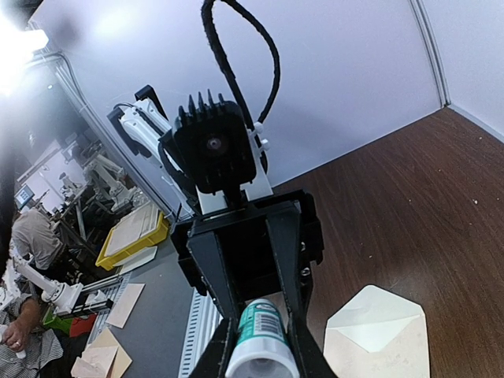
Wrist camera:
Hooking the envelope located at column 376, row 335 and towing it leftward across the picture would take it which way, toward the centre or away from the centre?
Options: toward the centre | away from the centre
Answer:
toward the centre
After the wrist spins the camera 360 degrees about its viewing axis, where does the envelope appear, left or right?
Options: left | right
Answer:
right
